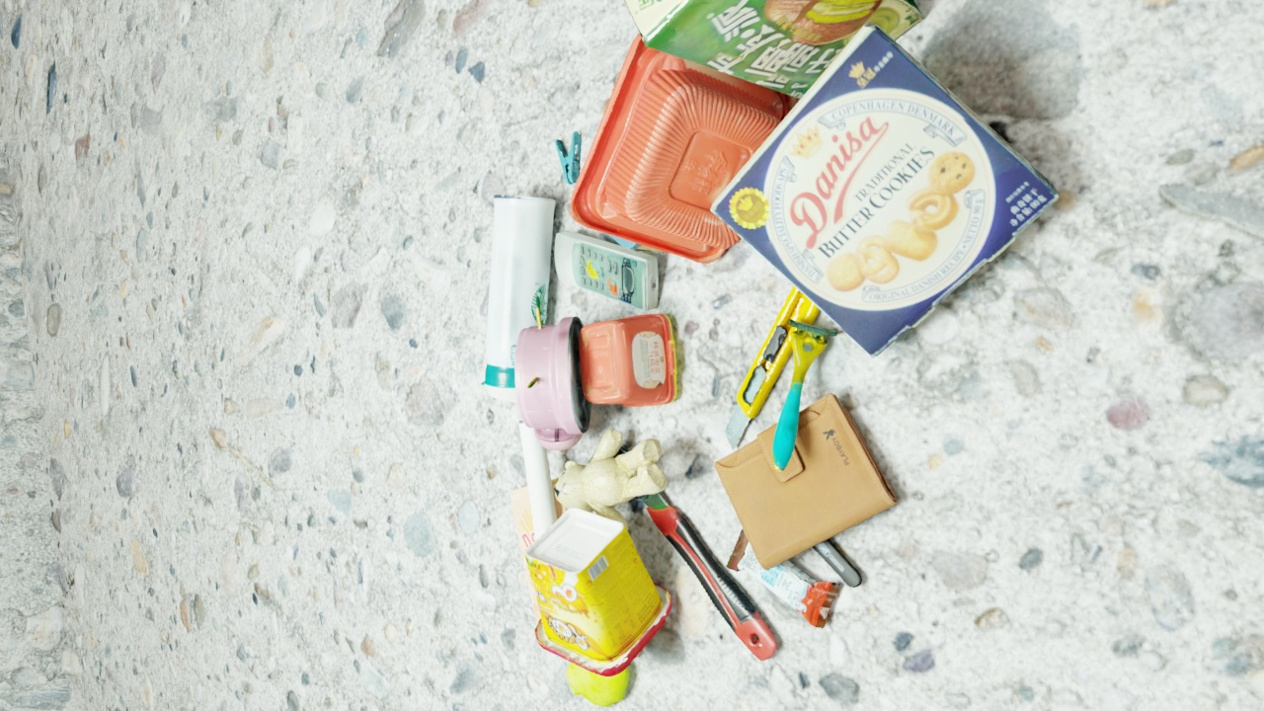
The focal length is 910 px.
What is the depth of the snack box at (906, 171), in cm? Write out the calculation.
Edges: (807, 89), (994, 258)
True size across the line of sight: about 19.0 cm
Apparent size = sqrt((994 - 807)^2 + (258 - 89)^2) = 252 px
Distance from the camera = focal length * true size / apparent size = 910 * 19.0 / 252 = 68.6 cm
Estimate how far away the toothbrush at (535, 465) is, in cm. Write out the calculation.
Edges: (520, 405), (538, 537)
True size across the line of sight: about 14.1 cm
Apparent size = sqrt((538 - 520)^2 + (537 - 405)^2) = 133 px
Distance from the camera = focal length * true size / apparent size = 910 * 14.1 / 133 = 96.5 cm
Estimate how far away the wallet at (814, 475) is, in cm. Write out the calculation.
Edges: (738, 521), (870, 449)
True size across the line of sight: about 12.8 cm
Apparent size = sqrt((870 - 738)^2 + (521 - 449)^2) = 150 px
Distance from the camera = focal length * true size / apparent size = 910 * 12.8 / 150 = 77.7 cm
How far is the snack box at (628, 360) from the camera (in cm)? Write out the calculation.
Edges: (579, 360), (678, 360)
True size across the line of sight: about 9.6 cm
Apparent size = 678 - 579 = 99 px
Distance from the camera = focal length * true size / apparent size = 910 * 9.6 / 99 = 88.2 cm
